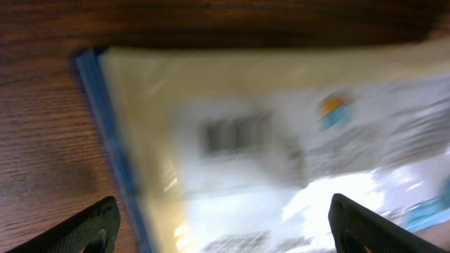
camera depth of the barcode near (235, 135) (cm):
12.1
claw alignment to the barcode near (235, 135) (cm; positive means left and up):
-0.6, +1.5
